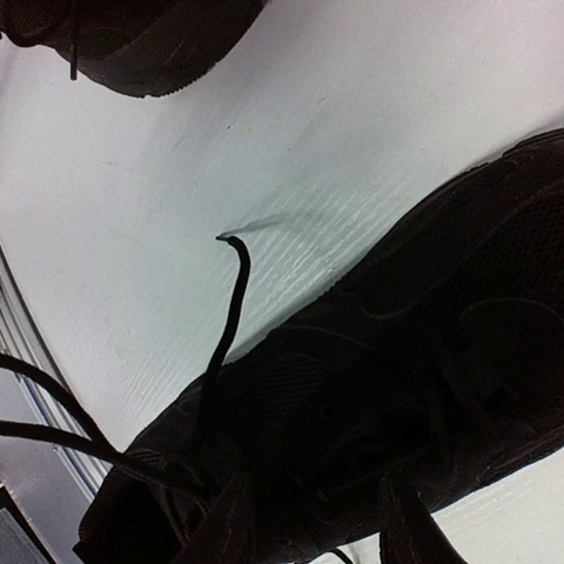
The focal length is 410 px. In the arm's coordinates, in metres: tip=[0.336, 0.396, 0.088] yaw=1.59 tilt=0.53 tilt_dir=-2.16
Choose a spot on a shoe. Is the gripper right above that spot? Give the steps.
Shoe: pixel (147, 47)
Spot straight below the gripper: (326, 485)
Gap right in the image ≈ -0.109 m
Gap up in the image ≈ 0.147 m
Image right, in the arm's axes = (cos(yaw), sin(yaw)) = (cos(1.59), sin(1.59)) = (-0.019, 1.000)
Image up, in the arm's axes = (-sin(yaw), cos(yaw)) = (-1.000, -0.019)
Move = gap right · image right + gap up · image up = -0.109 · (-0.019, 1.000) + 0.147 · (-1.000, -0.019) = (-0.145, -0.112) m
Goal = tip + move = (0.336, 0.396) + (-0.145, -0.112) = (0.191, 0.284) m
Length of the move = √((-0.145)² + (-0.112)²) = 0.183 m
Lined up (within 0.02 m)? 0.183 ≥ 0.02, so no
